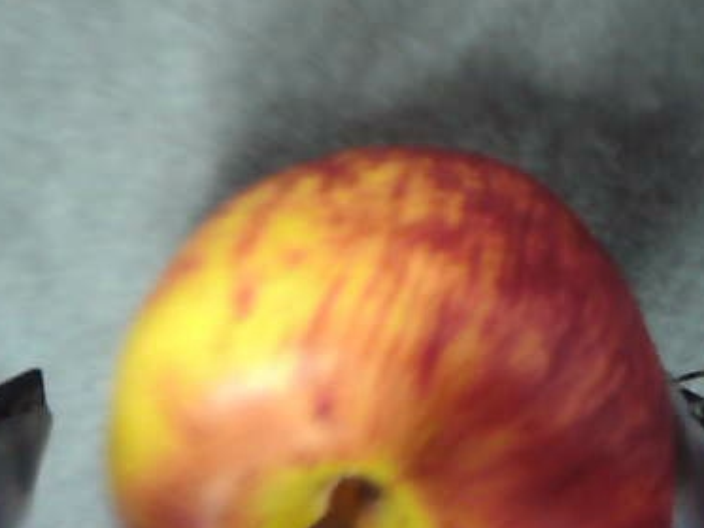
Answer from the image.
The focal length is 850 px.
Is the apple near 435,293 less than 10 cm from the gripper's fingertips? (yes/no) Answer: yes
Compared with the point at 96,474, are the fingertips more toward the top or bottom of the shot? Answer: top
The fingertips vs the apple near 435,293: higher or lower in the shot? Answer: lower
